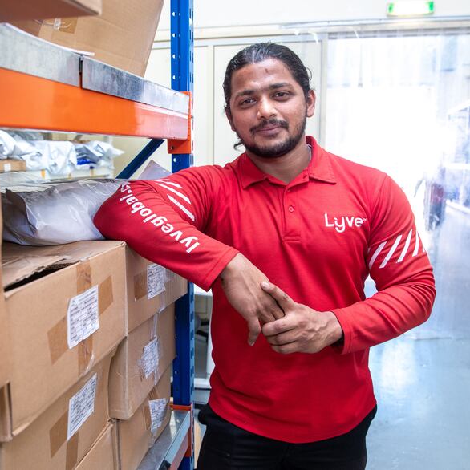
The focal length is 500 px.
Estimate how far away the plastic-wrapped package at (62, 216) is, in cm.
103.5
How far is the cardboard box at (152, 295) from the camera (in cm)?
113.8
